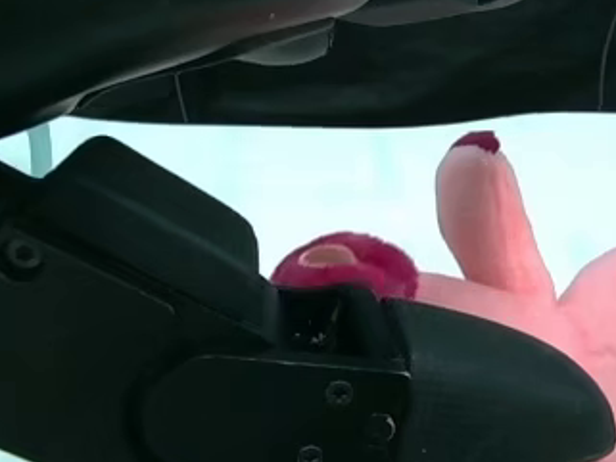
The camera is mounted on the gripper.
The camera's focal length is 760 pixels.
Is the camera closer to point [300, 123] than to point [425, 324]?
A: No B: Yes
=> A: No
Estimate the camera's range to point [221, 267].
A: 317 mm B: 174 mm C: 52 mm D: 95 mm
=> D: 95 mm
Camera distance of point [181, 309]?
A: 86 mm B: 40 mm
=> A: 86 mm
